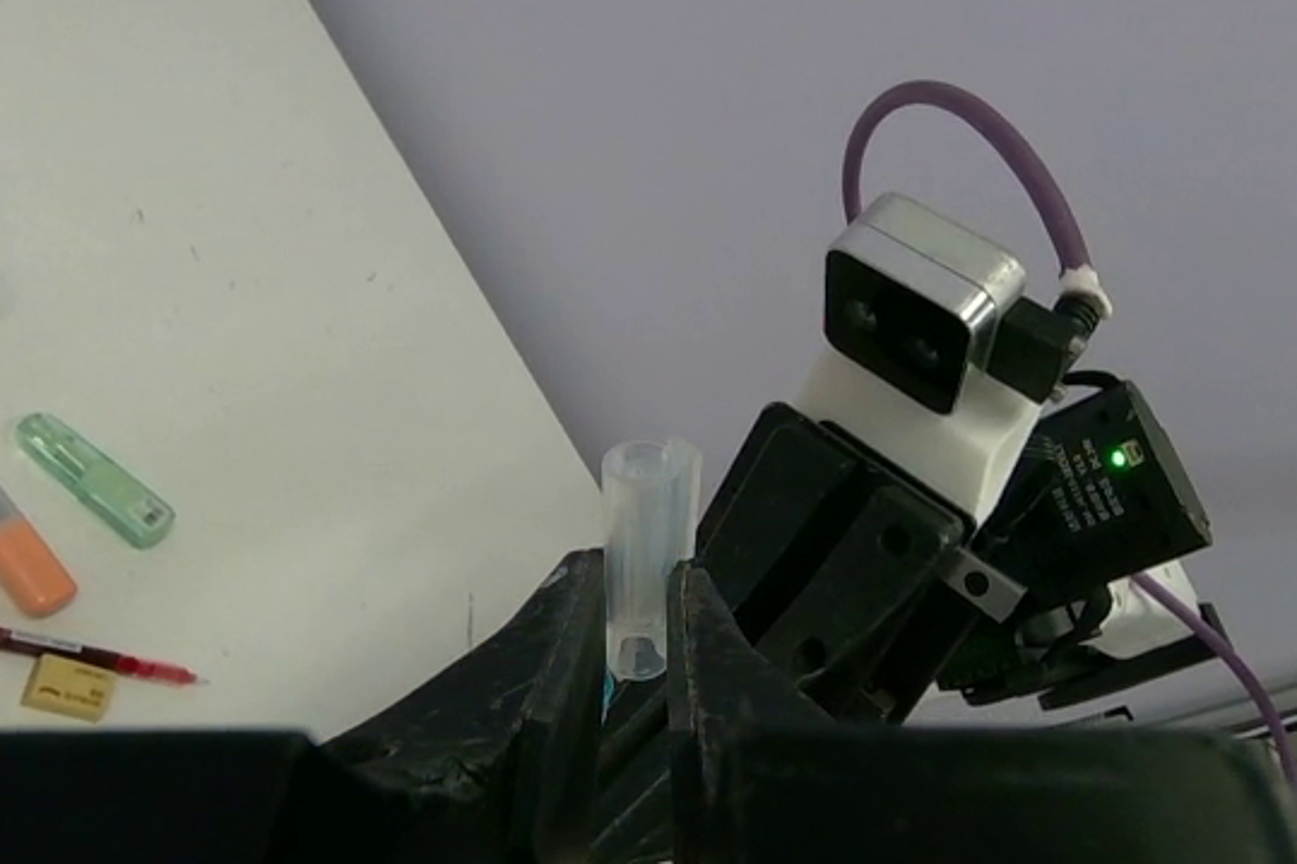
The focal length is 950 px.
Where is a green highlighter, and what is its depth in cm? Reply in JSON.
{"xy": [131, 509], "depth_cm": 48.4}
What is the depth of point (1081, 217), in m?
0.681
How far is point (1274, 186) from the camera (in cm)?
62.9
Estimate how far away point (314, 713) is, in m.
0.530
